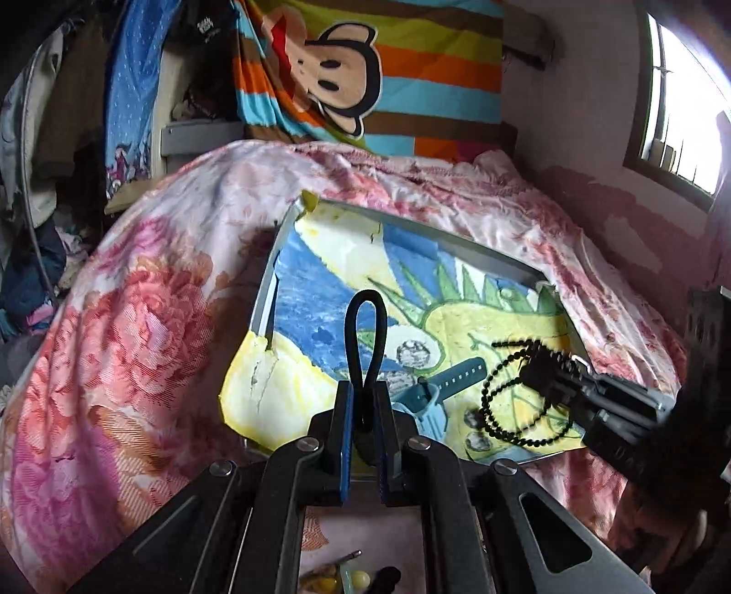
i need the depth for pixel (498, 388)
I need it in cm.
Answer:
approximately 22.1 centimetres
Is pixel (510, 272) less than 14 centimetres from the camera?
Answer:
no
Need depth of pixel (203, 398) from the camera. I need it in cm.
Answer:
approximately 16.3 centimetres
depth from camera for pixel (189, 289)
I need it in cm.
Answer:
approximately 20.7 centimetres
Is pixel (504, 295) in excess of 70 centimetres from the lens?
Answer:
no
